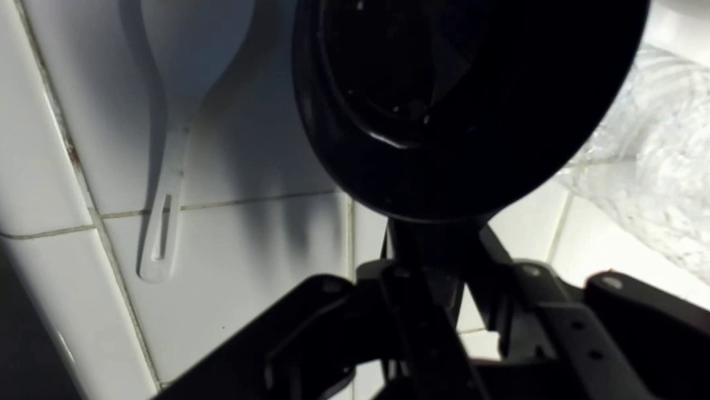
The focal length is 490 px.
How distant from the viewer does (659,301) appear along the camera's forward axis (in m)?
0.113

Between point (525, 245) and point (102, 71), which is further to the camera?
point (525, 245)

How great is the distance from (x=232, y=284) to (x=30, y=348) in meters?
1.402

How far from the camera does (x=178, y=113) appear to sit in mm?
172

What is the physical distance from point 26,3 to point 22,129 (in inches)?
1.70

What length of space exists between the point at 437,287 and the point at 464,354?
0.079 m

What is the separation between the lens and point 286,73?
178mm

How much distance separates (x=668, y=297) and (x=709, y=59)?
15.7 cm

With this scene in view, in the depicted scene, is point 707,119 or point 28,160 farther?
point 28,160

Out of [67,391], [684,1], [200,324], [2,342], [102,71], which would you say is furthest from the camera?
[67,391]

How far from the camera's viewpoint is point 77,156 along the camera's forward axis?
17.8 cm

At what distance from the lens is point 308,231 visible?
0.731 ft

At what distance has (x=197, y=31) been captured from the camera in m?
0.156

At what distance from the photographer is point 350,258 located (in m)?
0.238

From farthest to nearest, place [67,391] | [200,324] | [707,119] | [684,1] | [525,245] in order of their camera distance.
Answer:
[67,391] → [525,245] → [200,324] → [684,1] → [707,119]

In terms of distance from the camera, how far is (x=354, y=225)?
22.7 cm

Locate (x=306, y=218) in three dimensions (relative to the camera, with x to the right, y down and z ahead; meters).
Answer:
(-0.022, 0.008, 0.218)

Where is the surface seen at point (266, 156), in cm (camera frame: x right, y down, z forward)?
(-3.6, -1.8, 19.6)

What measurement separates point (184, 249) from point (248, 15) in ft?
0.351

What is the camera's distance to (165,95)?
0.172 meters

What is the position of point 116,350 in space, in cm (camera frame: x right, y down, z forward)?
(-11.6, 7.3, 23.8)

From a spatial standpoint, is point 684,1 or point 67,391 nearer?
point 684,1

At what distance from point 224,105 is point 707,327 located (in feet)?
0.513
